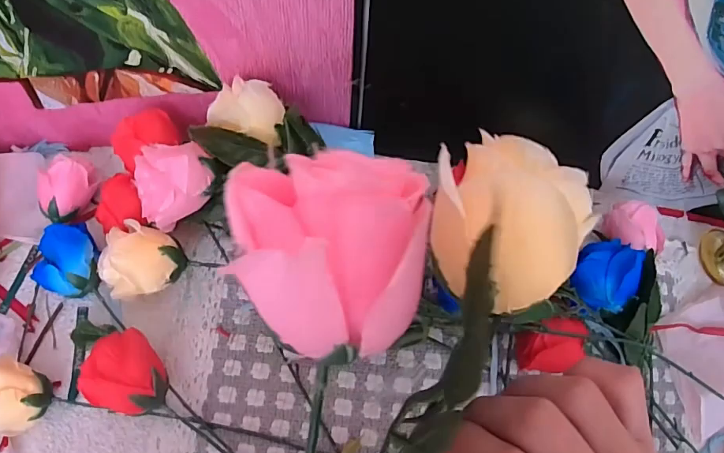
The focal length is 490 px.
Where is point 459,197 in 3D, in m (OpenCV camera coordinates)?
(0.030, -0.010, 0.150)

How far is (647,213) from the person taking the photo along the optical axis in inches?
14.57

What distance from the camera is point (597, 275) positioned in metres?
0.342

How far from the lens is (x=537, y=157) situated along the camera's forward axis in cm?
14.4

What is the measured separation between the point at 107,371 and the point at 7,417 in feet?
0.321

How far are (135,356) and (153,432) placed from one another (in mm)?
67

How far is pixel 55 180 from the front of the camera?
0.344m

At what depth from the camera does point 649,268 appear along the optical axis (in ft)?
1.103

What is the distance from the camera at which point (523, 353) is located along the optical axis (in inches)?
12.82

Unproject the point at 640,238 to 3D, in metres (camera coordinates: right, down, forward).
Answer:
(0.236, -0.001, 0.362)

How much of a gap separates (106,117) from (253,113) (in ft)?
0.557

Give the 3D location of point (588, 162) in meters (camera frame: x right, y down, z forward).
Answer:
(0.222, -0.069, 0.436)

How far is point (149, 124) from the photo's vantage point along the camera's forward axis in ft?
1.107

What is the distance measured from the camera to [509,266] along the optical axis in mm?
144

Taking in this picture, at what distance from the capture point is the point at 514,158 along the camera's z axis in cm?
14.4
